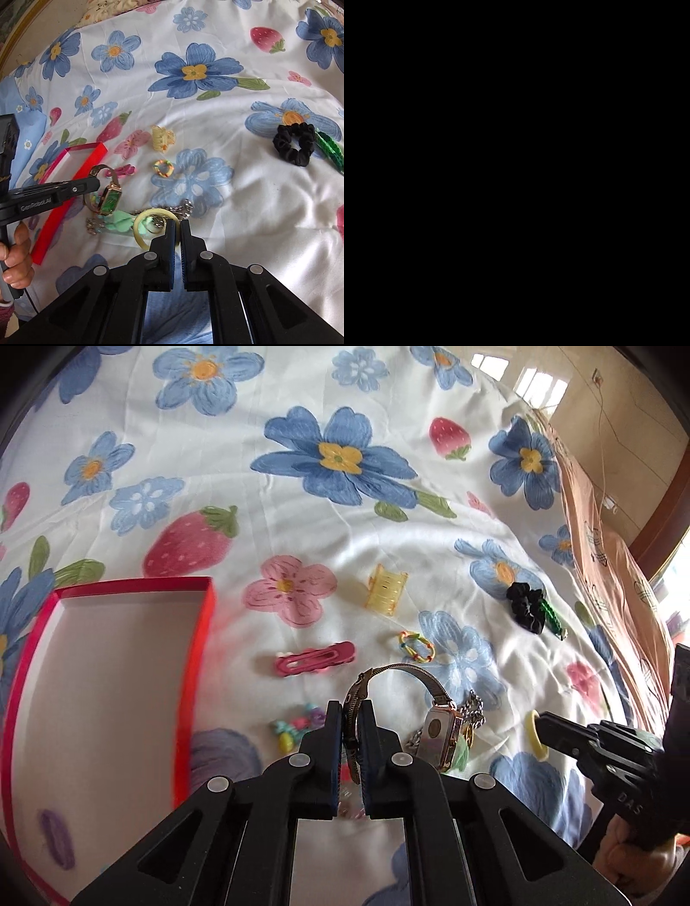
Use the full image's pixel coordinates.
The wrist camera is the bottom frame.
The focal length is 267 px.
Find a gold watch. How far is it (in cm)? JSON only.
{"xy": [438, 738], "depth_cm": 12.0}
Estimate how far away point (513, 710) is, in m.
0.208
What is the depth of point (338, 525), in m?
0.278
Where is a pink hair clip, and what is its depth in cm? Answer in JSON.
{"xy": [314, 658], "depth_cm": 19.1}
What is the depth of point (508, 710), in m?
0.207
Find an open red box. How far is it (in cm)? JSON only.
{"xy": [193, 668], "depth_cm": 15.2}
